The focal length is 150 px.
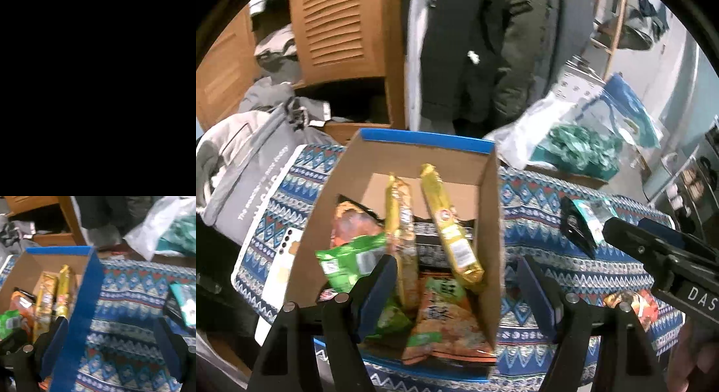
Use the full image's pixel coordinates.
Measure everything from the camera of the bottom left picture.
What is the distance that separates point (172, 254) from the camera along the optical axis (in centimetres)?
41.5

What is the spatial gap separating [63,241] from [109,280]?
600mm

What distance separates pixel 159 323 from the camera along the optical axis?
9.8cm

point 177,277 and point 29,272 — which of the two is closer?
point 177,277

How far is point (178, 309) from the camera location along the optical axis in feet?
0.873

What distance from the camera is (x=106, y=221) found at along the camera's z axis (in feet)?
1.747

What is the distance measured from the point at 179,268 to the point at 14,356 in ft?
1.196

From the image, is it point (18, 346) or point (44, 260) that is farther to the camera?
point (44, 260)

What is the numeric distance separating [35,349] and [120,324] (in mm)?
238

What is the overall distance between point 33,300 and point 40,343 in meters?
0.314

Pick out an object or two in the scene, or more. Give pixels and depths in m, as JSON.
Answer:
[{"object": "white bag", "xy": [164, 227], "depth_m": 0.393}, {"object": "dark packet", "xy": [174, 311], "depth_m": 0.269}]

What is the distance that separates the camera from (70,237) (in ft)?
2.603

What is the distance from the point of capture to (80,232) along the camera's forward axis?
31.55 inches

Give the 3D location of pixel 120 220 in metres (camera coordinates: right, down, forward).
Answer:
(0.082, -0.282, 0.510)

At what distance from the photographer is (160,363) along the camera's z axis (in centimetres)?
25.2

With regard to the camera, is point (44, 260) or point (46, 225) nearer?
point (44, 260)

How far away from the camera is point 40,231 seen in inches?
36.09

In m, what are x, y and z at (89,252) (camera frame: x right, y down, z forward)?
(-0.019, -0.090, 0.307)
